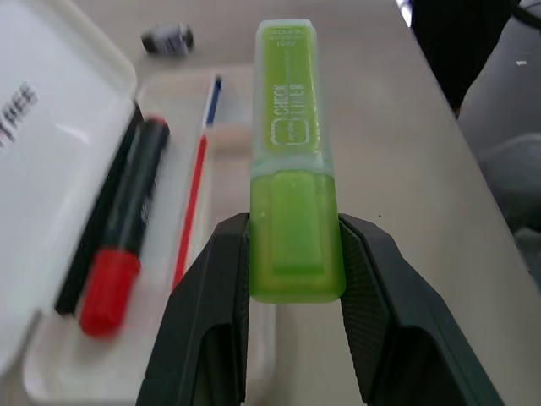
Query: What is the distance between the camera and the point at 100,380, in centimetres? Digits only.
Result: 12.9
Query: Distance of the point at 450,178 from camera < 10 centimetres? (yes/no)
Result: No.
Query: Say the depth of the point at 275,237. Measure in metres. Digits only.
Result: 0.092
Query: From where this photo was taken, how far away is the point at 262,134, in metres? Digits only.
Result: 0.114
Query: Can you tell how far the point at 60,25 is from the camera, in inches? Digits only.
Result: 7.4
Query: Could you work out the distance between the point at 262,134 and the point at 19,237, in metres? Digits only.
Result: 0.112
